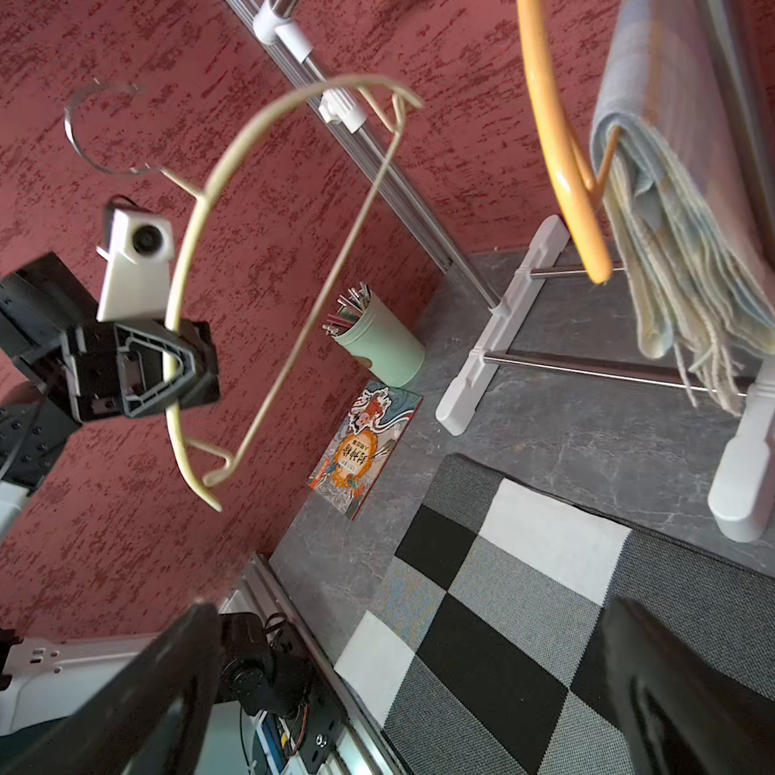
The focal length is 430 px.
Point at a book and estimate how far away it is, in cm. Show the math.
Pixel: (356, 456)
Opposite edges: (329, 501), (395, 388)
Apparent span = √((395 − 329)² + (501 − 388)²) = 131 px
Actual span ≈ 23.0 cm
Distance = focal length × actual span ÷ apparent span = 430 × 23.0 ÷ 131 = 75.5 cm
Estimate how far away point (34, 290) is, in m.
0.340
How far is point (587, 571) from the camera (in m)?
0.434
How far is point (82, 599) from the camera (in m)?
0.714
